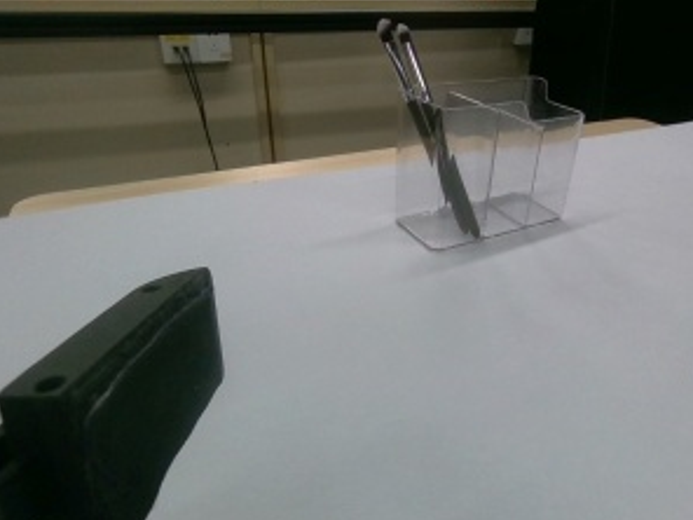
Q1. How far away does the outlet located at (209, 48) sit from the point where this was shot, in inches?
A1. 51.3 in.

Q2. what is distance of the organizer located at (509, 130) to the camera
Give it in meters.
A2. Somewhere near 0.333 m.

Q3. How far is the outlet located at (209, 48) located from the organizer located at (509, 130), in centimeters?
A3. Roughly 121.4 cm.

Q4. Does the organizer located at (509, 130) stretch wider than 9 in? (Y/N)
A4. N

